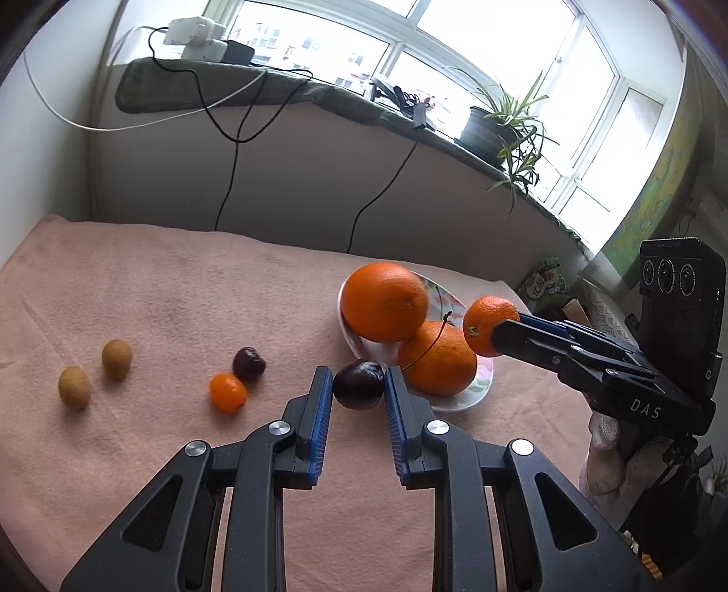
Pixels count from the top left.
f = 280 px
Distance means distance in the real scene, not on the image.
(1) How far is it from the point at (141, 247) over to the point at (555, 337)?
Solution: Around 35.6 cm.
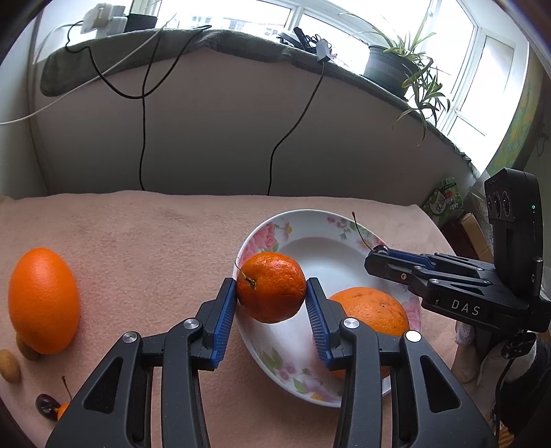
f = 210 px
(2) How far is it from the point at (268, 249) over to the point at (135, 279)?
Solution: Around 11.4 cm.
